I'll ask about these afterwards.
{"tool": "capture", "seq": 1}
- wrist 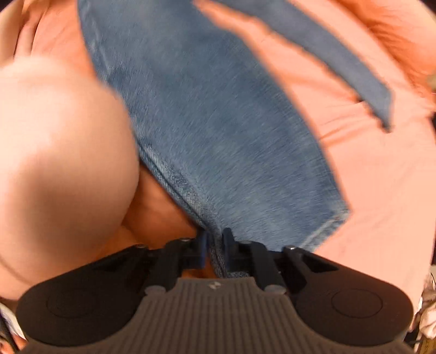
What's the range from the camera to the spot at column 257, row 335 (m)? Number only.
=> 0.038
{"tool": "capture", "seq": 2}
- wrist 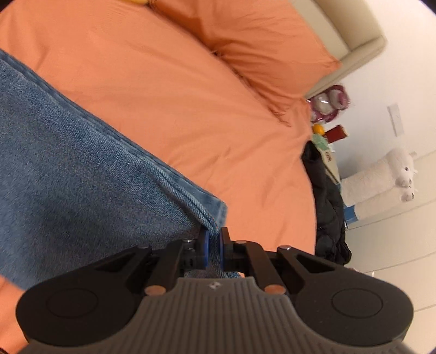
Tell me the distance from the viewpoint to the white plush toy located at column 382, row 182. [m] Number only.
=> 0.849
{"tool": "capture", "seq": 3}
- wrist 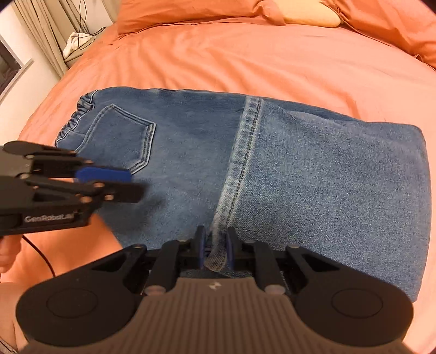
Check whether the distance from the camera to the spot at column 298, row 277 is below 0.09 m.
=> Yep.
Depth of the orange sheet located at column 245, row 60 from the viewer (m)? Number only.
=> 0.322
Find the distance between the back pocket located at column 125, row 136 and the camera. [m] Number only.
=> 0.291
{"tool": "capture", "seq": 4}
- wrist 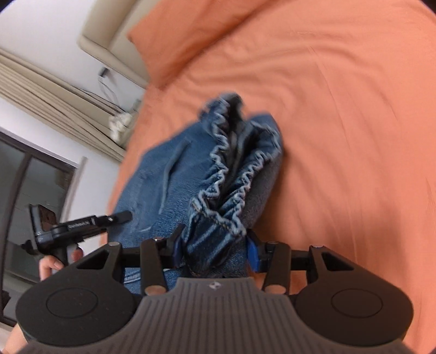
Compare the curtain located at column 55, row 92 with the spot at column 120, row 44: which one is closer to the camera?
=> spot at column 120, row 44
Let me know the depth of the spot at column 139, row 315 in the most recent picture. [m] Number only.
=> 0.043
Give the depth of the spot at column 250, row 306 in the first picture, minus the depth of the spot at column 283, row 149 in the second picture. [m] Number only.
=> -0.467
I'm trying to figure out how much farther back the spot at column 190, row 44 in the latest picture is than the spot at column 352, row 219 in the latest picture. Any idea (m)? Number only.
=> 0.417
